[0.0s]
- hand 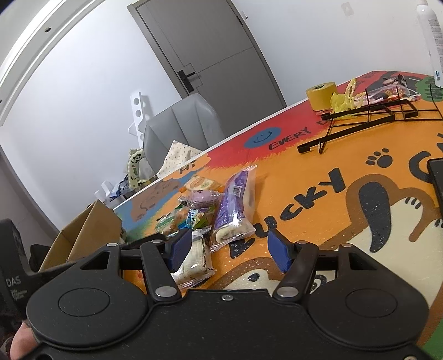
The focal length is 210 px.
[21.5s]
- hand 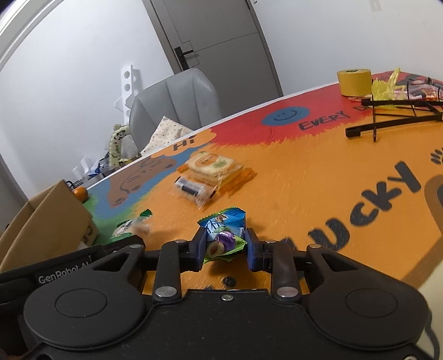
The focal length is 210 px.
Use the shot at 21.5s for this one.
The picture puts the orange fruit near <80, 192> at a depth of 40.0 cm.
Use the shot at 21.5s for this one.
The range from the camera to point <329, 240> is 14.0 cm.
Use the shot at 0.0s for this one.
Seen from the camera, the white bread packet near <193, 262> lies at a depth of 21.5 cm.
